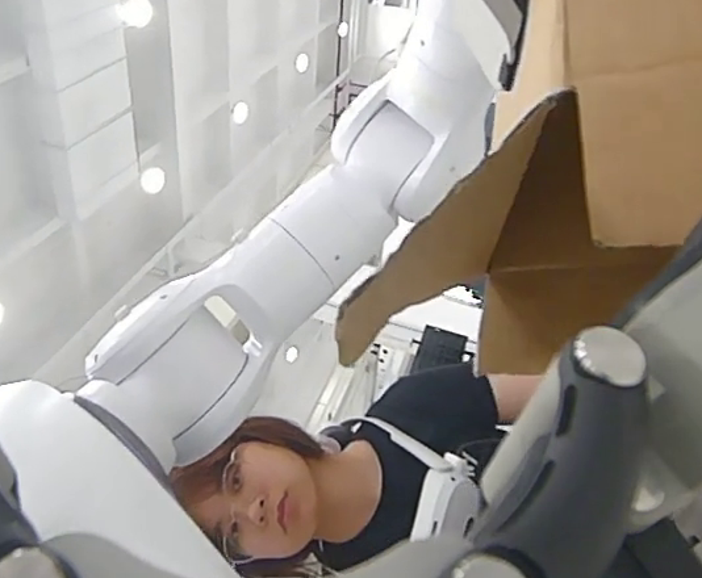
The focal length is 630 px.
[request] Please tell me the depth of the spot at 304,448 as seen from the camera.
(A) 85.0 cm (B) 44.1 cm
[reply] (A)
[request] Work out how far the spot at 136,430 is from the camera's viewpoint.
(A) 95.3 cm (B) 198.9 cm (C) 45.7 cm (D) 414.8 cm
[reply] (C)
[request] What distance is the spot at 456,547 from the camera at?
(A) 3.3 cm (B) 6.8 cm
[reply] (B)
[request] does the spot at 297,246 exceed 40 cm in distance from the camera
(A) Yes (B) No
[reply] (A)
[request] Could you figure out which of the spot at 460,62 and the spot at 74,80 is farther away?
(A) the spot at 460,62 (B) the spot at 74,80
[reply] (B)
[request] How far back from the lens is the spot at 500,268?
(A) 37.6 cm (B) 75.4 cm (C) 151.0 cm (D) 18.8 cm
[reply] (D)
